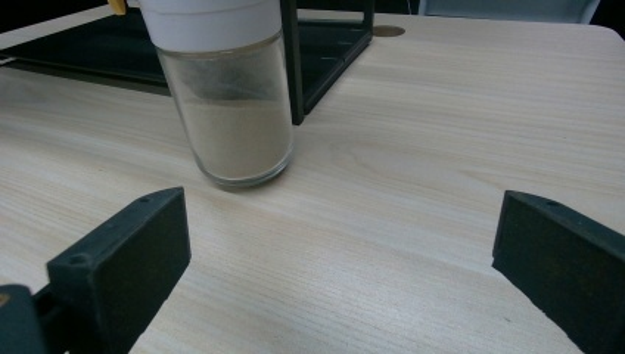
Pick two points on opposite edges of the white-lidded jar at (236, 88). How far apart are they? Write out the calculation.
Physical span ≈ 6.1 cm
Edge pixels: (172, 95), (287, 83)
Apparent span = √((287 − 172)² + (95 − 83)²) = 116 px
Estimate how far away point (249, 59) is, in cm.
15.3
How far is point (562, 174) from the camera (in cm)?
19.9
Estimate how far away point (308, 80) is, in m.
0.28
